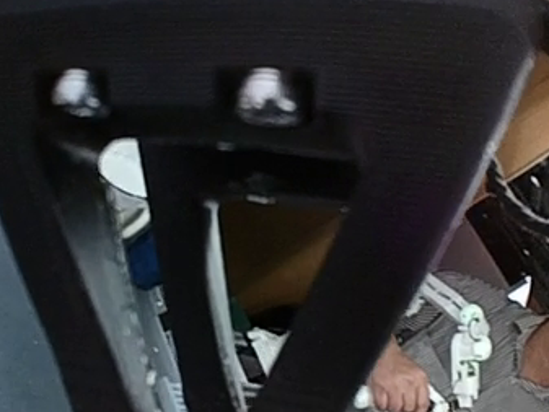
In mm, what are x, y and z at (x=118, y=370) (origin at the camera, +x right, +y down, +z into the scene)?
(-19, 20, 62)

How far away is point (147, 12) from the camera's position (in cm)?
5.1

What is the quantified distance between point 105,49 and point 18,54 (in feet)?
0.036

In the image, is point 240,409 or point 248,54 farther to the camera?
point 240,409

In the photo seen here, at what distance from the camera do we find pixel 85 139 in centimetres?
6.2

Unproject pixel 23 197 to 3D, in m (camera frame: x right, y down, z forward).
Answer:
(-0.029, -0.001, 0.060)

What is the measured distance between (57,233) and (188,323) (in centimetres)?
5.0

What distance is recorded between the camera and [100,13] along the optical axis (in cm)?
5.2

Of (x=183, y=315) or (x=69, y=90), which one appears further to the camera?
(x=183, y=315)

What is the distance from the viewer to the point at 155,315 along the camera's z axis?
80.4 cm

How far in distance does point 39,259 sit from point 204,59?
3.1 centimetres

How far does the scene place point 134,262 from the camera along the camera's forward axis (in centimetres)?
78.6

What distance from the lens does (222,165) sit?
0.104 m

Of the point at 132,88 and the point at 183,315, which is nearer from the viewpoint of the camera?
the point at 132,88

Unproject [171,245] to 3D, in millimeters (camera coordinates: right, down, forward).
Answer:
(-20, 8, 107)

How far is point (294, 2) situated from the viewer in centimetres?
4.7

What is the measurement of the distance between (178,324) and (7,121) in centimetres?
5.9

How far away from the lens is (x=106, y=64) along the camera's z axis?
0.177 ft

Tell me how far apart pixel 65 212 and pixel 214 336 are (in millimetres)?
51

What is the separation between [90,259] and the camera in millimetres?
63
